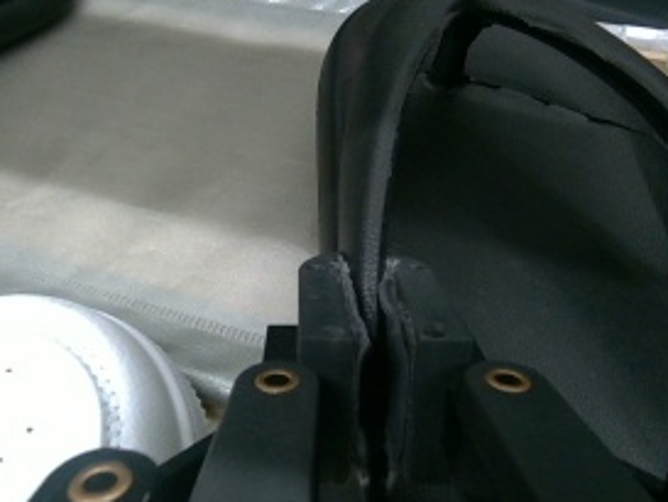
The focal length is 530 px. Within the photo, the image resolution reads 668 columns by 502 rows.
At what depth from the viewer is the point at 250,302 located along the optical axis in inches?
7.20

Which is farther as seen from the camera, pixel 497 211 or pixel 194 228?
pixel 194 228

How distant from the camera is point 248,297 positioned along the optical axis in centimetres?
18.4

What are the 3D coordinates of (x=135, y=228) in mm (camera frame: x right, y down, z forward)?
(-77, -8, 202)

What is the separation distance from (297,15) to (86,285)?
0.691 ft

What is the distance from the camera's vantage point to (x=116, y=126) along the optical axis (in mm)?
242

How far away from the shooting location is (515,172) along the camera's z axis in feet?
0.624

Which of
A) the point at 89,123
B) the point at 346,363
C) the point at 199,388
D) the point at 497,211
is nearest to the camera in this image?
the point at 346,363

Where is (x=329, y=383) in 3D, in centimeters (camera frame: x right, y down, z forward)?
(-0.1, 1.9, 7.7)

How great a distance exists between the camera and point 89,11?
1.018 ft

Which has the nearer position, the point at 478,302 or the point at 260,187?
the point at 478,302

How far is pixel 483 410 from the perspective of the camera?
0.211 ft

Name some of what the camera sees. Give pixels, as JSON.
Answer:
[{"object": "black slipper", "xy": [576, 236]}]

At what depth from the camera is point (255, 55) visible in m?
0.286

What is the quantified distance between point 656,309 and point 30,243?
216 millimetres

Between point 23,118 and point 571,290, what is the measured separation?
244 mm

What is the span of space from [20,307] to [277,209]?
0.367ft

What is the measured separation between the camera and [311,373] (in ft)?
0.237
